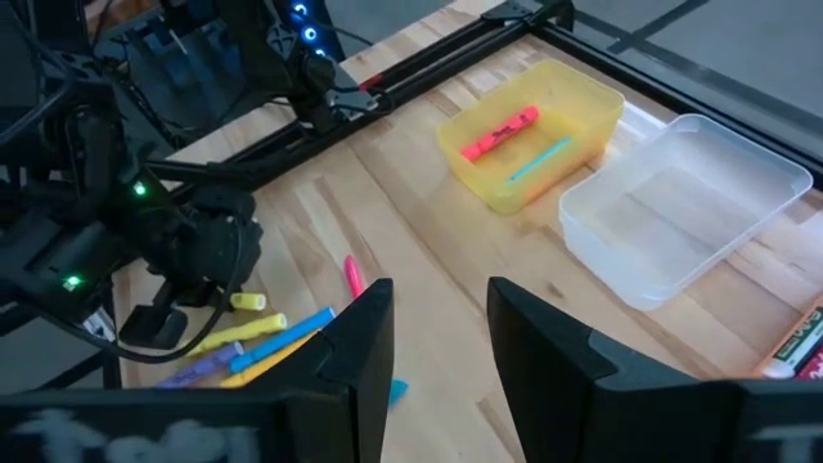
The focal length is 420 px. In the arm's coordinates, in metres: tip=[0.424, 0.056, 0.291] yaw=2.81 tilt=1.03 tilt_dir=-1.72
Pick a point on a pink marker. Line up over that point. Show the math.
Pink marker: pixel (350, 264)
Spot straight below the gripper: below the image
Error right in the image: about -0.165 m
Error up in the image: about 0.206 m
Image right, in the arm's axes = (cos(yaw), sin(yaw)) = (cos(2.81), sin(2.81)) = (-0.946, 0.326)
Image up, in the arm's axes = (-sin(yaw), cos(yaw)) = (-0.326, -0.946)
Move = error right * image right + error up * image up = -0.165 * (-0.946, 0.326) + 0.206 * (-0.326, -0.946) = (0.089, -0.249) m
Goal = tip + move = (0.424, 0.056) + (0.089, -0.249) = (0.513, -0.193) m
Distance to move = sqrt(0.089^2 + (-0.249)^2) = 0.264 m
Lined up already (within 0.02 m)? 0.264 >= 0.02, so no
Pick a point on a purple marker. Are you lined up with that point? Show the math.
Purple marker: pixel (212, 362)
Spot straight below the gripper: below the image
Error right in the image: about -0.308 m
Error up in the image: about 0.100 m
Image right, in the arm's axes = (cos(yaw), sin(yaw)) = (cos(2.81), sin(2.81)) = (-0.946, 0.326)
Image up, in the arm's axes = (-sin(yaw), cos(yaw)) = (-0.326, -0.946)
Move = error right * image right + error up * image up = -0.308 * (-0.946, 0.326) + 0.100 * (-0.326, -0.946) = (0.259, -0.195) m
Goal = tip + move = (0.424, 0.056) + (0.259, -0.195) = (0.683, -0.139) m
Distance to move = sqrt(0.259^2 + (-0.195)^2) = 0.324 m
Lined up (within 0.02 m)? 0.324 >= 0.02, so no
